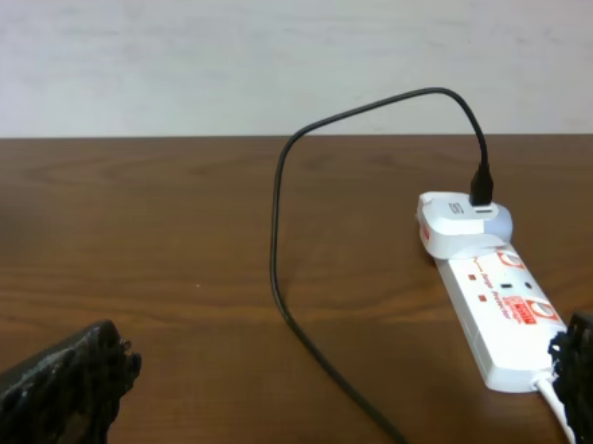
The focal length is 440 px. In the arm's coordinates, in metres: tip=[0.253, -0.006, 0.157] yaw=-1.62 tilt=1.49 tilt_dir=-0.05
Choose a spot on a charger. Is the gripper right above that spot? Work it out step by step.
Charger: at (273, 229)
Going straight down, the gripper lands: below the picture
Offset right in the picture ≈ -0.058 m
Offset up in the picture ≈ 0.276 m
Picture right, in the arm's axes = (cos(yaw), sin(yaw)) = (cos(-1.62), sin(-1.62)) = (-0.049, -0.999)
Picture up, in the arm's axes = (-sin(yaw), cos(yaw)) = (0.999, -0.049)
Move = offset right · picture right + offset up · picture up = -0.058 · (-0.049, -0.999) + 0.276 · (0.999, -0.049) = (0.279, 0.044) m
Target = tip + move = (0.253, -0.006) + (0.279, 0.044) = (0.532, 0.038) m
Length of the move = √(0.279² + 0.044²) = 0.282 m
Lined up (within 0.02 m)? 0.282 ≥ 0.02, so no
